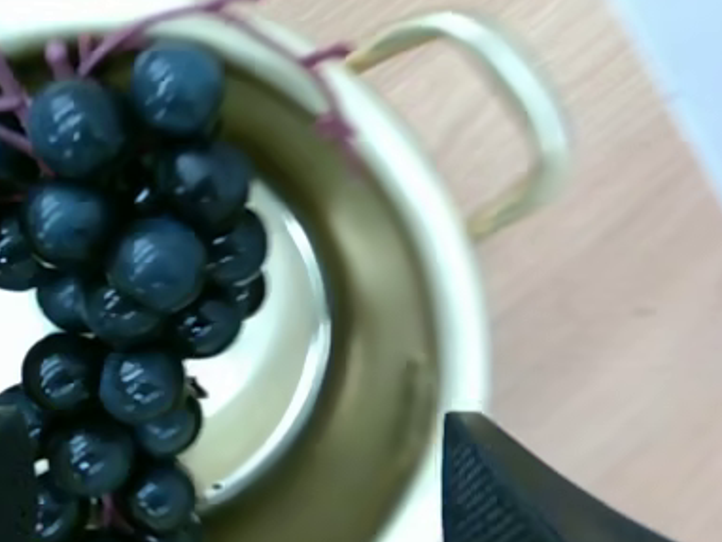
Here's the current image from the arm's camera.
Q: What distance separates the grapes near (x=118, y=329) from the camera? A rough figure will do.
A: 158 millimetres
Q: Quick one: depth of the spot at (x=507, y=182)? A rough figure will do.
A: 261 millimetres
Q: How far into the scene is the spot at (x=579, y=350), counting from the camera? A rough figure will do.
A: 275 millimetres
Q: From where this photo was taken, how far away is the spot at (x=68, y=259)? A rough figure will do.
A: 148 millimetres
Q: What's the depth of the spot at (x=180, y=259) in this frame? A rough figure will do.
A: 150 millimetres
Q: What's the camera's distance to the spot at (x=120, y=250)? A rough figure will do.
A: 148 millimetres
Q: Now find how far the spot at (x=197, y=344) is from the grapes near (x=118, y=329). A rough figure will do.
A: 19 millimetres
